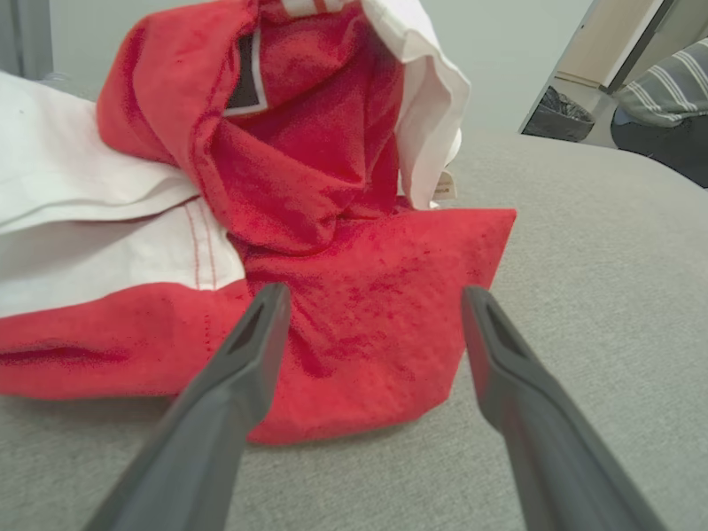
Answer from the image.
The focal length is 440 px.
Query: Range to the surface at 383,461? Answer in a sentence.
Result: The camera depth at the surface at 383,461 is 17.5 cm.
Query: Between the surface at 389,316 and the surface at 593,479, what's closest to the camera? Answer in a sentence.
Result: Depth-wise, of the surface at 389,316 and the surface at 593,479, the nearer is the surface at 593,479.
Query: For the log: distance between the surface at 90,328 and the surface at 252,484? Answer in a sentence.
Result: The 3D distance between the surface at 90,328 and the surface at 252,484 comes to 7.7 cm.
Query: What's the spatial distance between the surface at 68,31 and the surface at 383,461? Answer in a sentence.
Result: The surface at 68,31 and the surface at 383,461 are 64.9 cm apart.
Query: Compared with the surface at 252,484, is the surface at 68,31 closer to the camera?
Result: no
